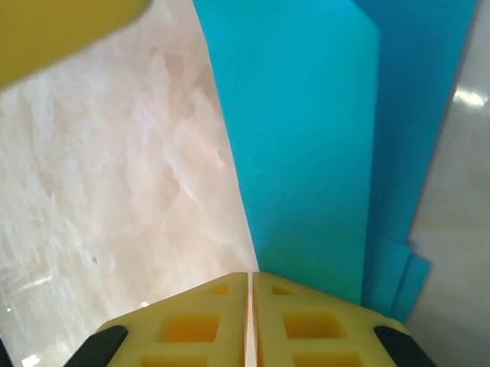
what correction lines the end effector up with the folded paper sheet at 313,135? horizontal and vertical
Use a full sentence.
The in-plane displacement between the gripper axis and the folded paper sheet at 313,135 amounts to 0.013 m to the right and 0.042 m up.
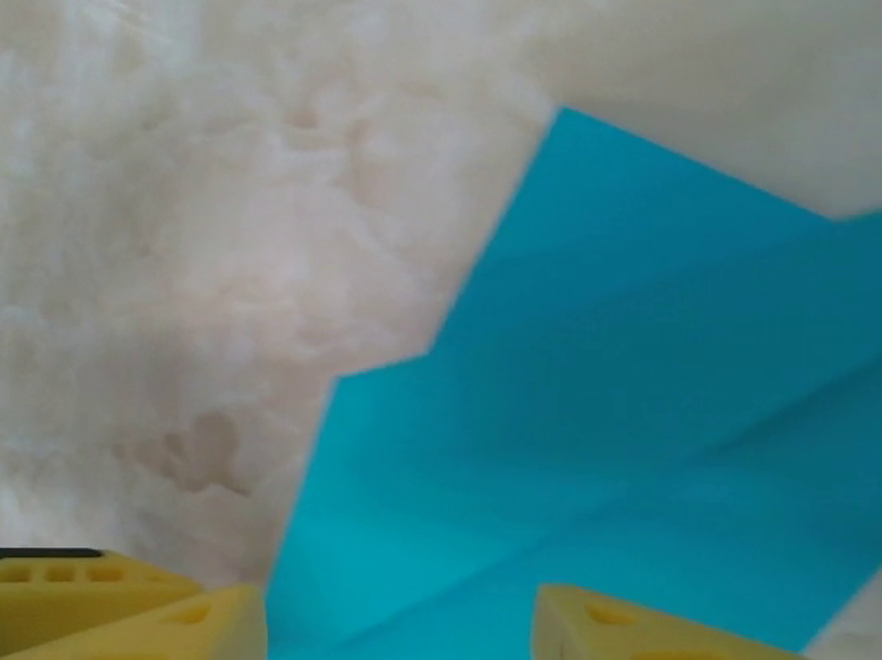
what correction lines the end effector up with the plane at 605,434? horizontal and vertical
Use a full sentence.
The in-plane displacement between the gripper axis and the plane at 605,434 amounts to 0.042 m to the right and 0.005 m up.
